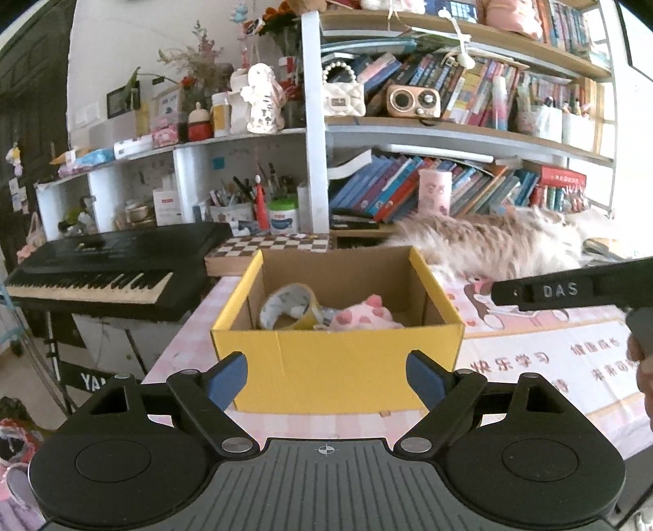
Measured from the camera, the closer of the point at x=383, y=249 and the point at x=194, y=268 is the point at x=383, y=249.
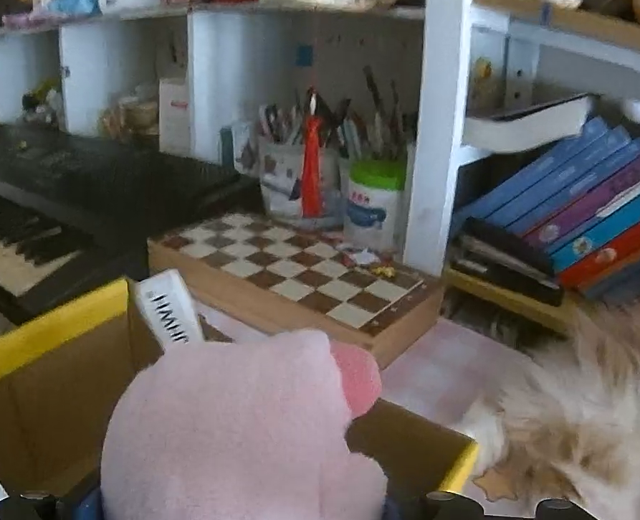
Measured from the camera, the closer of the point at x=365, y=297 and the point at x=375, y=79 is the point at x=365, y=297.
